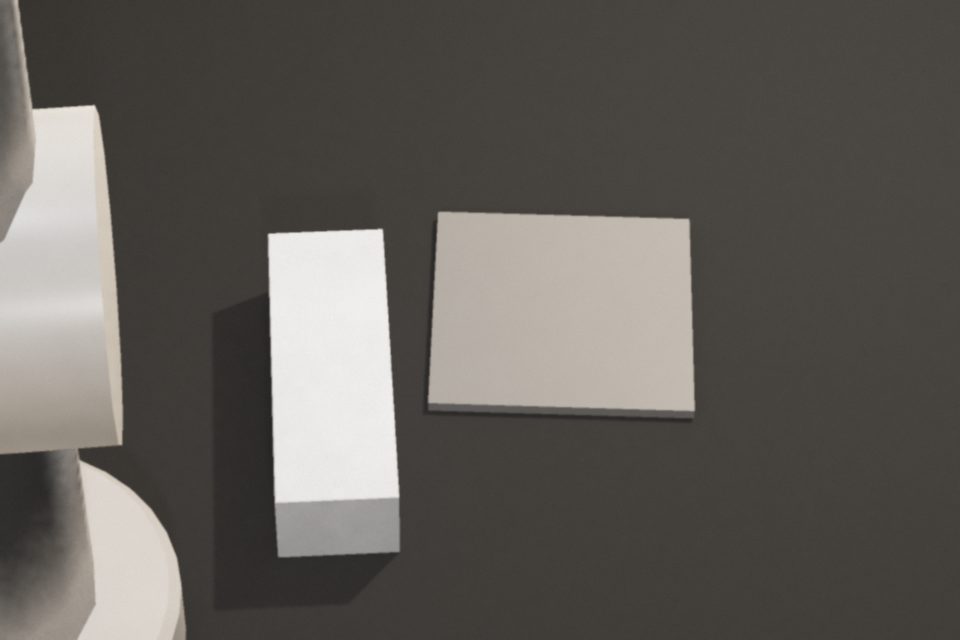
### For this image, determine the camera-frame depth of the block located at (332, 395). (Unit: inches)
43 in

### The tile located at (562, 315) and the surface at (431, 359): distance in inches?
2 in

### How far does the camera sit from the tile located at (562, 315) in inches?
46 in

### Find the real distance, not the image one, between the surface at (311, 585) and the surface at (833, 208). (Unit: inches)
11 in

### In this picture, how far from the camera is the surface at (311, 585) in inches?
42 in

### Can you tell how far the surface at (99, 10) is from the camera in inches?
50 in

